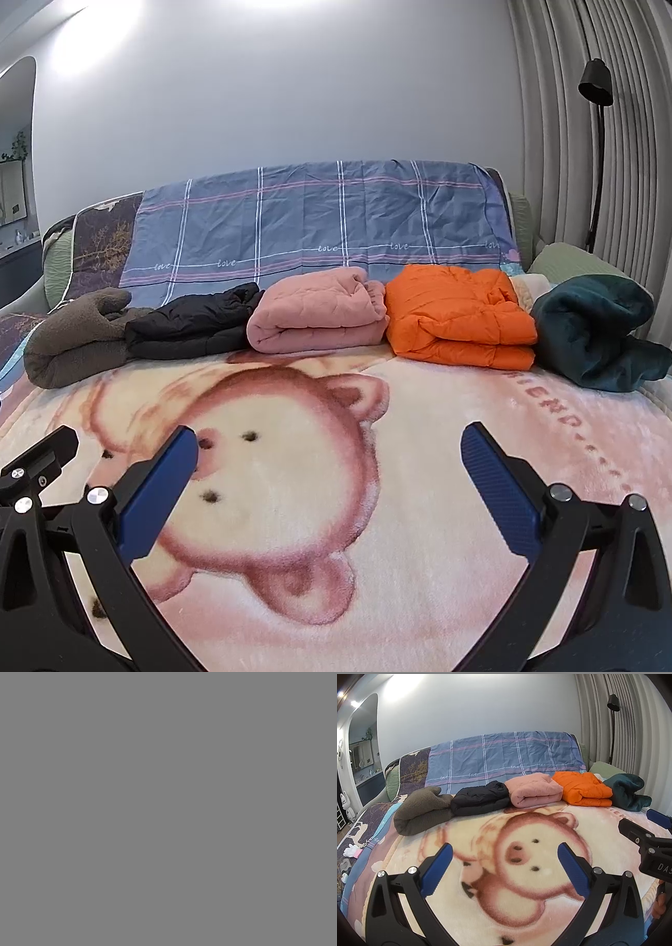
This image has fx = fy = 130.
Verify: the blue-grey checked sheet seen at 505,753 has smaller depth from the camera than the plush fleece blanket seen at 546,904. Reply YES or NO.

NO

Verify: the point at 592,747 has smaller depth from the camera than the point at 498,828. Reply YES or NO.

NO

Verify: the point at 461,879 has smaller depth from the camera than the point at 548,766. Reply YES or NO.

YES

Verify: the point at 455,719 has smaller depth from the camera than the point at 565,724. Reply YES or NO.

YES

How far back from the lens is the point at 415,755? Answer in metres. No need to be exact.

1.04 metres

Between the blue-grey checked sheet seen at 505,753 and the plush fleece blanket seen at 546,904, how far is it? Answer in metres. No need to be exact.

1.14 metres

